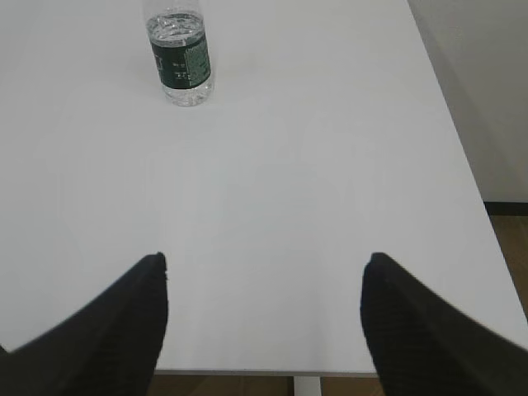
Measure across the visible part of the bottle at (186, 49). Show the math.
Actual span ≈ 5.7 cm
Endpoints: (153, 55), (207, 46)
Span in pixels = √((207 - 153)² + (55 - 46)²) = 55 px
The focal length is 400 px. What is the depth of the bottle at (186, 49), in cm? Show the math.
Distance = focal length · actual span / span in pixels = 400 · 5.7 / 55 = 41.5 cm
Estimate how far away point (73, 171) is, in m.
0.418
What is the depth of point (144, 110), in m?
0.474
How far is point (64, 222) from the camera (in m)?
0.382
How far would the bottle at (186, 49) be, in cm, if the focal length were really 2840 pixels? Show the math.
Distance = focal length · actual span / span in pixels = 2840 · 5.7 / 55 = 294.3 cm
